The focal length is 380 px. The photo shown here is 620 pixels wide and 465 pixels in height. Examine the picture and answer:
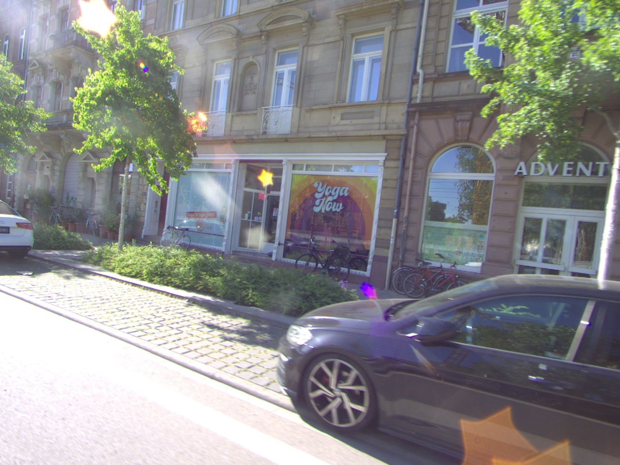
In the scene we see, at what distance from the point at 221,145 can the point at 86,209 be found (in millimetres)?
9095

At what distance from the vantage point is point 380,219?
1116cm

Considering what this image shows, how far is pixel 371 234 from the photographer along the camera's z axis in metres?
11.6

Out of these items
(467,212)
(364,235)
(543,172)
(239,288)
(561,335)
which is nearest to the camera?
(561,335)

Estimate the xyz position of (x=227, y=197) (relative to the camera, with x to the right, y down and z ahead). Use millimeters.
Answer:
(-3183, -1299, 14686)

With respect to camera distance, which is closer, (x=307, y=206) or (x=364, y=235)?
(x=364, y=235)

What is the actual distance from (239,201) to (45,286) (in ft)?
26.8

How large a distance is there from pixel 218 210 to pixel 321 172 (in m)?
4.79

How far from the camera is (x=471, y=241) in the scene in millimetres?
10273

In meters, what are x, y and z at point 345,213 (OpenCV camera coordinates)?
(1.10, -0.57, 12.03)

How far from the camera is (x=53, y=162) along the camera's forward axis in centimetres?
2055

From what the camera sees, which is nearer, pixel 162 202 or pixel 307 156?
pixel 307 156

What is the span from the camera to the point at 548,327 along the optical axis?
3665 mm

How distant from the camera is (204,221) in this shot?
15.2 m

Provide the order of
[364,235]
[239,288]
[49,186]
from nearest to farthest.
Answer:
[239,288] < [364,235] < [49,186]

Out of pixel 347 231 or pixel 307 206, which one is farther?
pixel 307 206

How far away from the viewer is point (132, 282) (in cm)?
777

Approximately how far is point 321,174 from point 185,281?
6.28m

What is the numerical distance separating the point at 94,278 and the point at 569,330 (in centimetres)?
845

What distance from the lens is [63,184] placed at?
20790mm

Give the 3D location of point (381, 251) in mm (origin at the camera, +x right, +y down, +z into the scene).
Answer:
(2053, 532, 11043)

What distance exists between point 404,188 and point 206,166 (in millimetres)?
8208

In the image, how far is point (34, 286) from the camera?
6.76 metres
